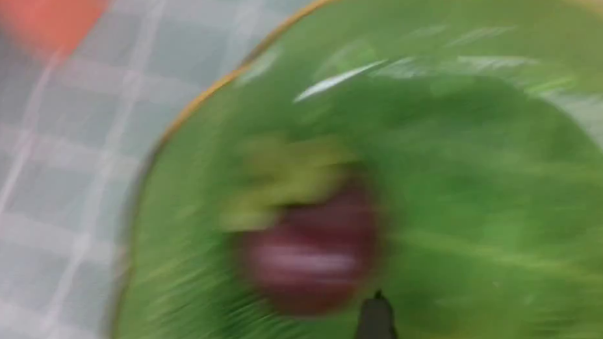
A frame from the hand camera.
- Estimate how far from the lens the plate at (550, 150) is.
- 9.7 in
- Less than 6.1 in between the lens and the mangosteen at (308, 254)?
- nope
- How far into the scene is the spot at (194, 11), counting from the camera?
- 12.1 in
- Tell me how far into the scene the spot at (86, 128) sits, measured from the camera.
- 12.3 in
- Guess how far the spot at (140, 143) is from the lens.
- 11.9 in
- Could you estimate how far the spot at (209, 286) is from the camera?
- 10.8 in
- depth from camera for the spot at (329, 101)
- 10.5 in
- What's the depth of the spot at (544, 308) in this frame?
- 9.6 in
